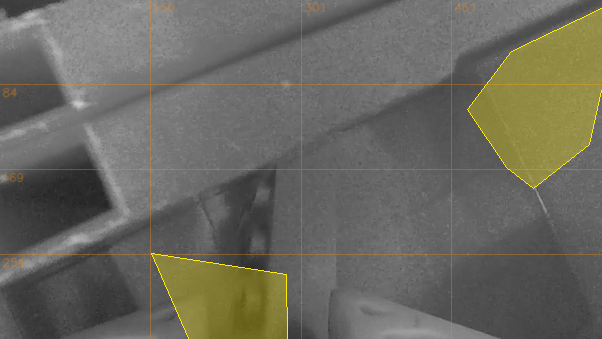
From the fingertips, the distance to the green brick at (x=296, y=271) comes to 0.8 in.
